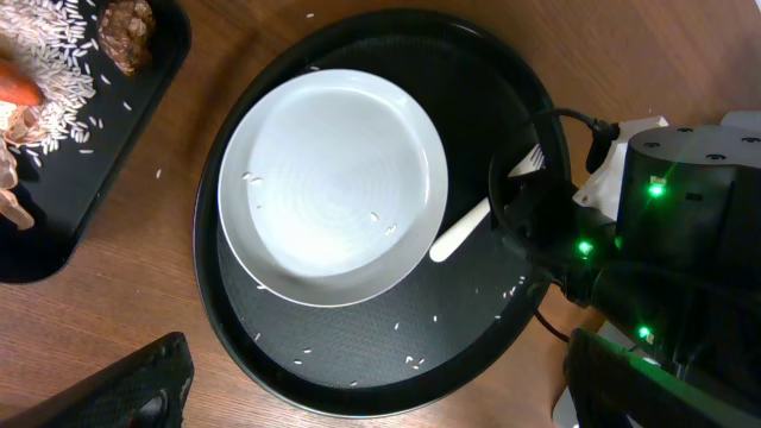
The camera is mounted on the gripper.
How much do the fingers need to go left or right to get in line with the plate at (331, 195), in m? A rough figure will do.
Left by 0.04m

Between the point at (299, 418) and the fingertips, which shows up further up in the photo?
The fingertips

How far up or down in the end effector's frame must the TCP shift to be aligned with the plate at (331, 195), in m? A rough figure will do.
Down by 0.05m

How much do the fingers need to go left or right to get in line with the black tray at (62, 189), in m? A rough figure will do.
Left by 0.21m

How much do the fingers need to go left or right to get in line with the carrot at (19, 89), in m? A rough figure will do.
Left by 0.21m

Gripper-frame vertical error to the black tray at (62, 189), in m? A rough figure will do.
Down by 0.02m

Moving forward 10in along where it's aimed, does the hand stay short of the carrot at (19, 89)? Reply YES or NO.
NO

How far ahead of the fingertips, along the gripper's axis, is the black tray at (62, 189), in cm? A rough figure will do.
16cm

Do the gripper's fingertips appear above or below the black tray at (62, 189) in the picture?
Below

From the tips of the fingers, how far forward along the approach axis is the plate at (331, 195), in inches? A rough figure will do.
9in

